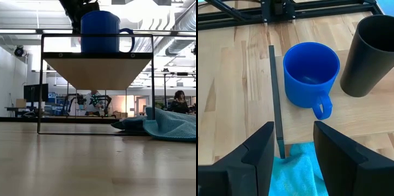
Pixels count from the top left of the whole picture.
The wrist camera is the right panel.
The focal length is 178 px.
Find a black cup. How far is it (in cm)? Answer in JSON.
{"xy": [376, 54], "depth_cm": 23.5}
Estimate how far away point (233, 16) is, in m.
0.656
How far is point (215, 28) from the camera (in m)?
0.685
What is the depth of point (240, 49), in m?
0.624
